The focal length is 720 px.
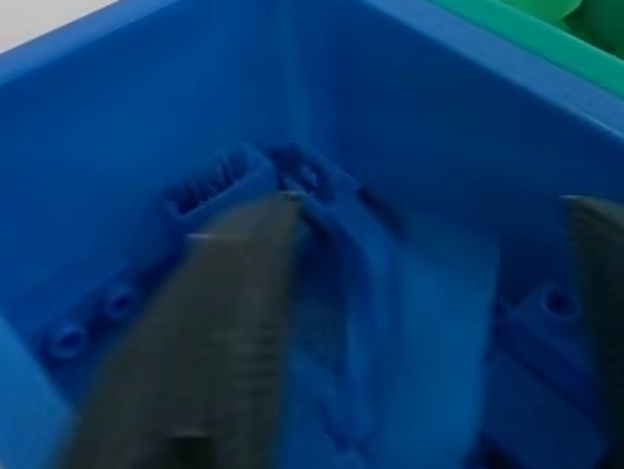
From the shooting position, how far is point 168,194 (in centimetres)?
19.4

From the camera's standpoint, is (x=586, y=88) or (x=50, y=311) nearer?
(x=586, y=88)

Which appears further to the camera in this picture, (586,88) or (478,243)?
(478,243)

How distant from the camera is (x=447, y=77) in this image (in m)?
0.156

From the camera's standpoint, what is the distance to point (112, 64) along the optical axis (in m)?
0.165

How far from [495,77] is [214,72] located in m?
0.074

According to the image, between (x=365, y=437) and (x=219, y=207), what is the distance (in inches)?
2.97

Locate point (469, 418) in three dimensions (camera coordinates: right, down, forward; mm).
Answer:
(33, 39, 153)

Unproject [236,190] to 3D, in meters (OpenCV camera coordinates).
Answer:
(-0.020, -0.012, 0.200)

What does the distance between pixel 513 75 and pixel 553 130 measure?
0.55 inches

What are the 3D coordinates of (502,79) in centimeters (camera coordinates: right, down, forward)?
(3.9, -3.2, 14.4)

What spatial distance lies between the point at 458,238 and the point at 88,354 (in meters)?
0.096

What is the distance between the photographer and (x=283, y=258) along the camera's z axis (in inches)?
3.62

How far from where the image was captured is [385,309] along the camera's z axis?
17.3 centimetres

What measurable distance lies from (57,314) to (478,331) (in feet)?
0.342

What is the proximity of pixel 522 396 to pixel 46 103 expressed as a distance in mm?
122

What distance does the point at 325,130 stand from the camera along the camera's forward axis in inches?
8.08

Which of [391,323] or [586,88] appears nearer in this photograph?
[586,88]

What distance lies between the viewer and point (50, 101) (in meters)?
0.160

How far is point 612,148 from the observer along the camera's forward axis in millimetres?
130

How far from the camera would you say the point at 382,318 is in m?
0.172
